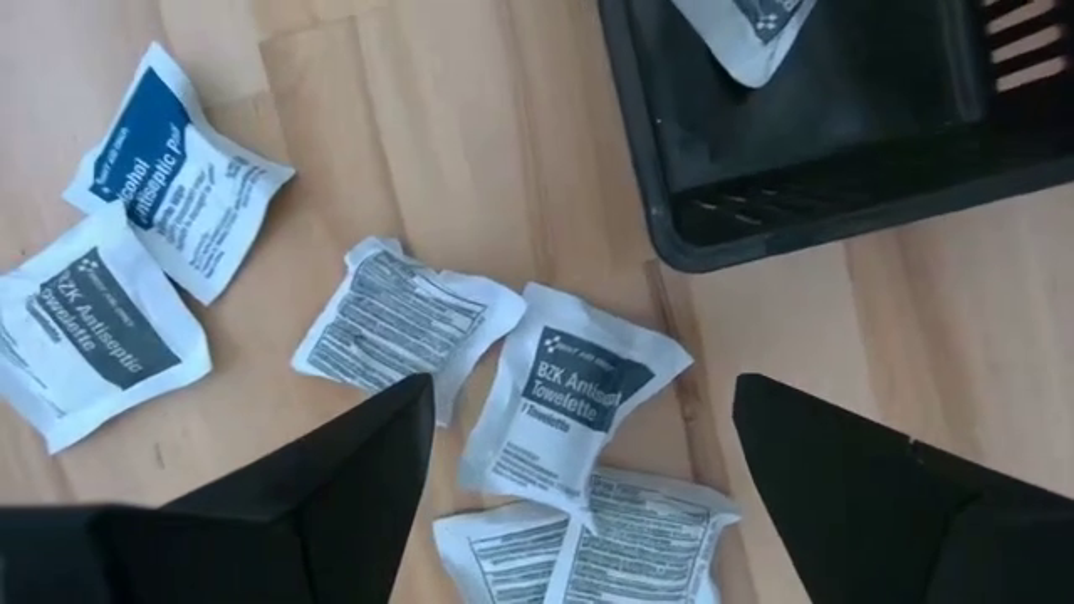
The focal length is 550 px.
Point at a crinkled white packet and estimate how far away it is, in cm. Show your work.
Pixel: (103, 334)
Edge pixels: (34, 259), (131, 406)
Apparent size = √((131 − 34)² + (406 − 259)²) = 176 px
Actual size ≈ 4.6 cm
Distance = focal length × actual size ÷ apparent size = 550 × 4.6 ÷ 176 = 14.4 cm
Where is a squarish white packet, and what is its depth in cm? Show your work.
Pixel: (195, 185)
Edge pixels: (113, 123), (258, 232)
Apparent size = √((258 − 113)² + (232 − 123)²) = 181 px
Actual size ≈ 4.6 cm
Distance = focal length × actual size ÷ apparent size = 550 × 4.6 ÷ 181 = 14.0 cm
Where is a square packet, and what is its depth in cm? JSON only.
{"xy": [747, 27], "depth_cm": 13.2}
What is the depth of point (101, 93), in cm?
14.1
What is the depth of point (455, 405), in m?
0.150
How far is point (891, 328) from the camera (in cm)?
14.7
